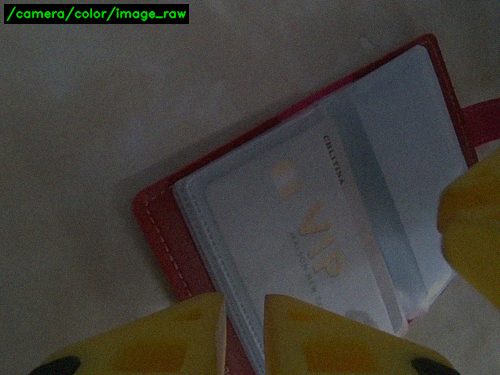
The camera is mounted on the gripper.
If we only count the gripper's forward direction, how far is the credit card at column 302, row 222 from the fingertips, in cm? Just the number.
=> 4.3
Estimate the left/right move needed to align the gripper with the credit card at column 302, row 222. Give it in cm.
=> 1.8 right
